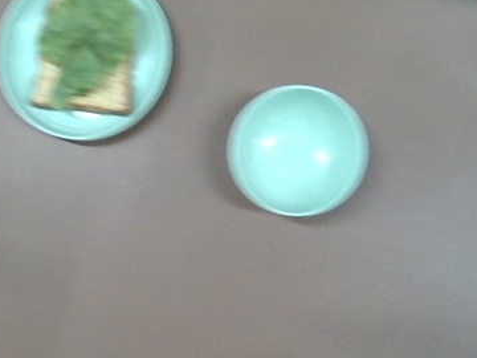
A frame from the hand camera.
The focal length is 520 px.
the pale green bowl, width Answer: Approx. 5.6 in
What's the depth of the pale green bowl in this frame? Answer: Approx. 22.5 in
